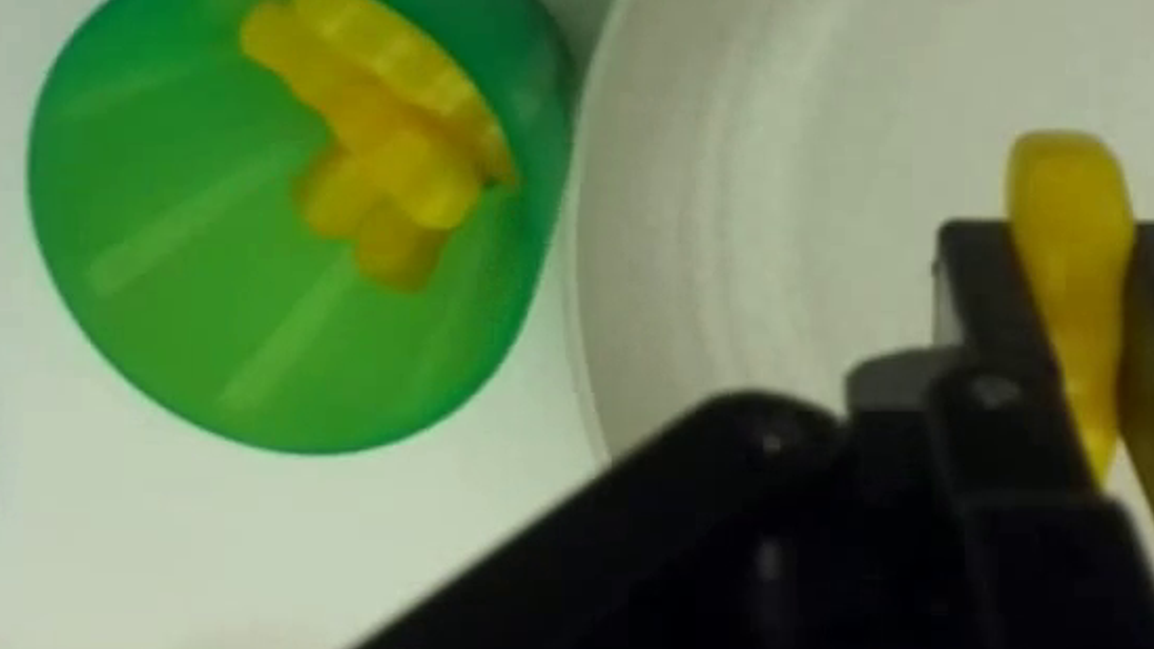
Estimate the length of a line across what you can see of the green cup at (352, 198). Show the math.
Actual span ≈ 7.9 cm
Opposite edges: (28, 198), (558, 198)
Apparent span = 558 - 28 = 530 px
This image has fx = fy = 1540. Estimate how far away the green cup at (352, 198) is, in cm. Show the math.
Distance from the camera = focal length · actual span / apparent span = 1540 · 7.9 / 530 = 23.0 cm
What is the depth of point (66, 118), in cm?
23.4
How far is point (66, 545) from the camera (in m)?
0.342
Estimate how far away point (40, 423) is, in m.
0.334
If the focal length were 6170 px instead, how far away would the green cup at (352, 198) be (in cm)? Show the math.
Distance from the camera = focal length · actual span / apparent span = 6170 · 7.9 / 530 = 92.0 cm
